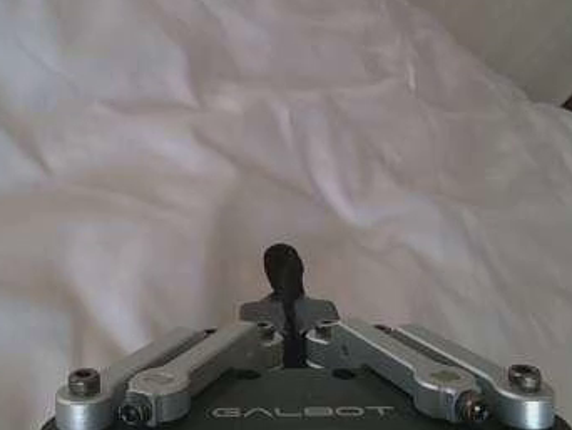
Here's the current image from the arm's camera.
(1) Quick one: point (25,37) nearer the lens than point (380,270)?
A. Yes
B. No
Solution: A
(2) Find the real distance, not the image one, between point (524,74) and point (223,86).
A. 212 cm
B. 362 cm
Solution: B
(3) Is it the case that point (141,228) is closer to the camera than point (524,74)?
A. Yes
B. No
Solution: A
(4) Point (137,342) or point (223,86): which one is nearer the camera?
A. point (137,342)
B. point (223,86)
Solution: A
